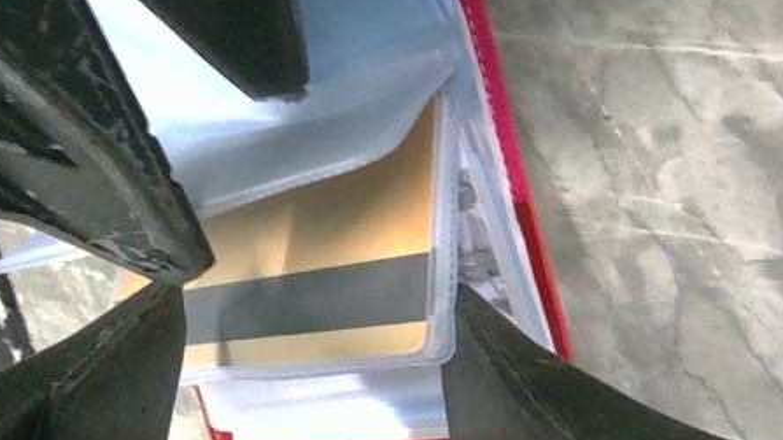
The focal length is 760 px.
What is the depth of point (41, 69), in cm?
8.6
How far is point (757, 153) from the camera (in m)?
0.138
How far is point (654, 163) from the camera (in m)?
0.146
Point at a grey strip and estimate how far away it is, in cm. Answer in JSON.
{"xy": [363, 295], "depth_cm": 13.8}
